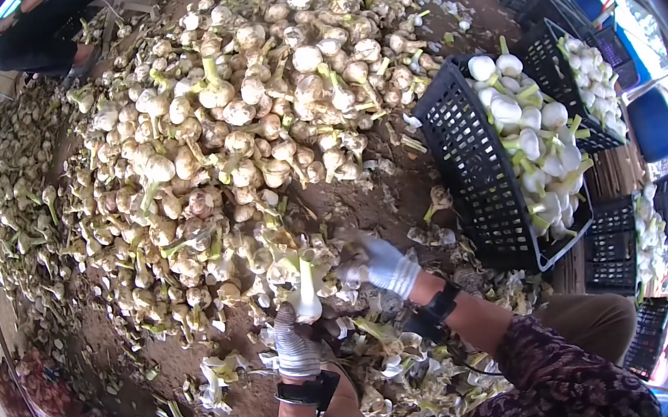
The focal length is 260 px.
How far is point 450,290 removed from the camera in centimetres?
32.5

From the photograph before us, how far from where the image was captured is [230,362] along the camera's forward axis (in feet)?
1.561

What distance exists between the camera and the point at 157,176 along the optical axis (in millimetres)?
388

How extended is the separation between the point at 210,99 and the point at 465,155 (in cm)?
51.7

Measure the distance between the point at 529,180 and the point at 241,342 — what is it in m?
0.685

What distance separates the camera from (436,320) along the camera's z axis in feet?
1.139

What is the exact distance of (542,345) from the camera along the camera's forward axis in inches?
8.04

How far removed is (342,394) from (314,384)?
130 mm

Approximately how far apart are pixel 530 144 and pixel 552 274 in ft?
1.675

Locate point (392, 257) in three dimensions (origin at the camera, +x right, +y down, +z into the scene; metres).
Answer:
(0.084, 0.070, 0.361)

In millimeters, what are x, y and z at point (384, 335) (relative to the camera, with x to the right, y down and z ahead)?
(112, 272, 498)

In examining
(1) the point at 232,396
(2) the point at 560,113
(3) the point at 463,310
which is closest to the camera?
(3) the point at 463,310

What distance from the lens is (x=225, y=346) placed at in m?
0.481

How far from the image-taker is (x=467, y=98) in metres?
0.401

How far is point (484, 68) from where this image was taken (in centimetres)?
40.2

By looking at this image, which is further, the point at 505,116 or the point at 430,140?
the point at 430,140

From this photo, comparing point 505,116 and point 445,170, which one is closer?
point 505,116

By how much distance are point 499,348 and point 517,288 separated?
370 millimetres

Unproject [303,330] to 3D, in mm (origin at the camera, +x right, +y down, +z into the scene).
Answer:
(-45, 181, 352)

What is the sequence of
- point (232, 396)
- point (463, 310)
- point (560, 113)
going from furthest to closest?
point (232, 396) > point (560, 113) > point (463, 310)

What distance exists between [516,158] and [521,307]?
42.0 cm

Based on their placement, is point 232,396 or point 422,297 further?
point 232,396

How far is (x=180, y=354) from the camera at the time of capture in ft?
1.528
